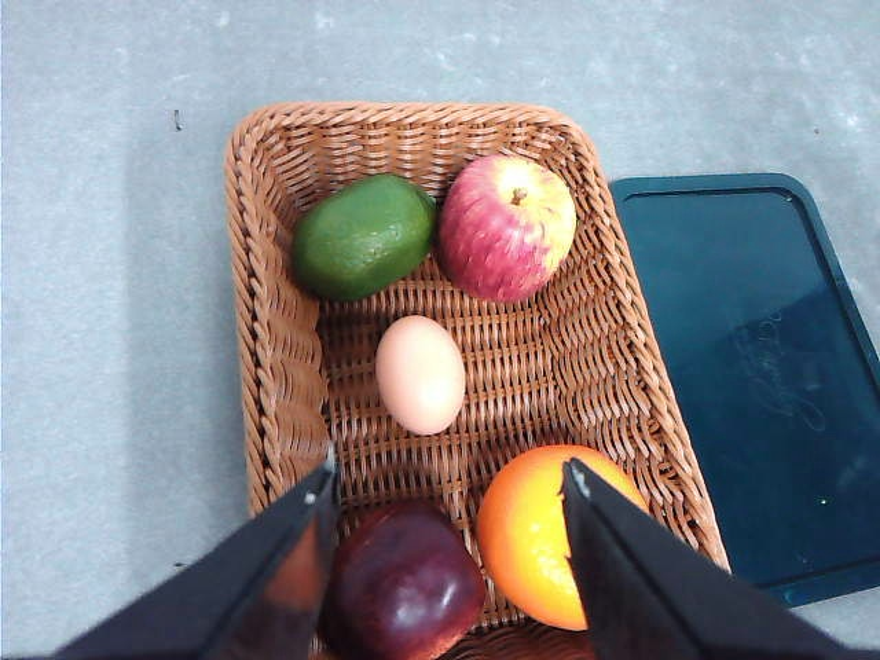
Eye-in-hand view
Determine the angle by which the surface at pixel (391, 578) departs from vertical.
81°
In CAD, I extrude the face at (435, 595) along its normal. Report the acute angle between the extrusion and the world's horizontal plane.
74°
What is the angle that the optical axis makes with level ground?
66°
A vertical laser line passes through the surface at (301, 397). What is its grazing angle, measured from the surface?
24°
